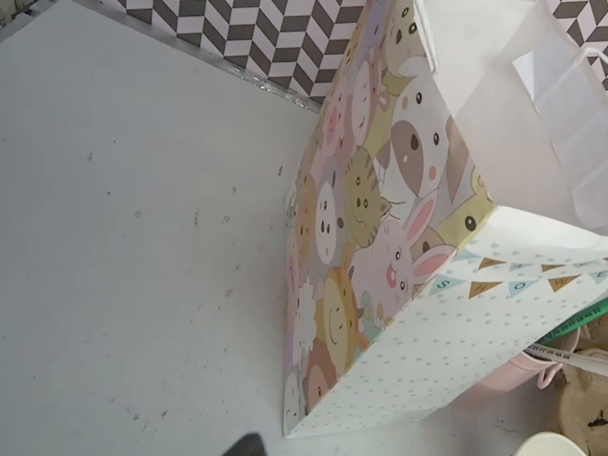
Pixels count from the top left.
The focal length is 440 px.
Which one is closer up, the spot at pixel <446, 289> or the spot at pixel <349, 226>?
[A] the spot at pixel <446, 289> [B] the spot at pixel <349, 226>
A
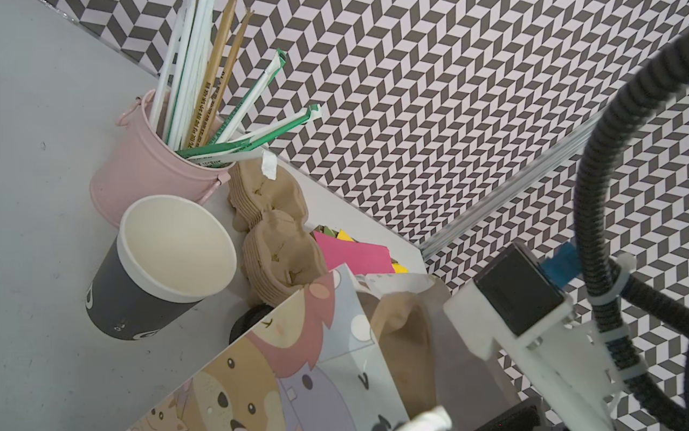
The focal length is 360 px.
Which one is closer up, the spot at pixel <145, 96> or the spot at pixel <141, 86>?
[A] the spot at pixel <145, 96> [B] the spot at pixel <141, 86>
A
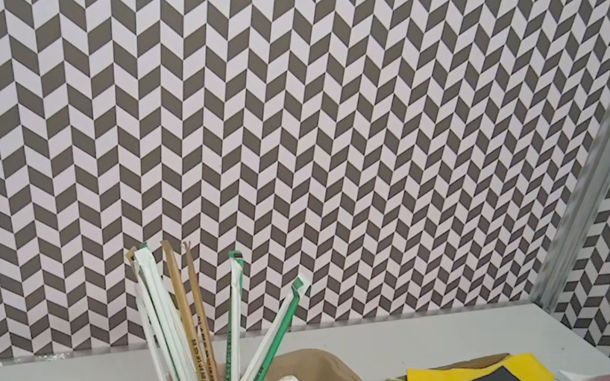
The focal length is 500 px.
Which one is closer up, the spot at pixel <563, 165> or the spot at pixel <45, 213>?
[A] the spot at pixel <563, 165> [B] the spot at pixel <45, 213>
B
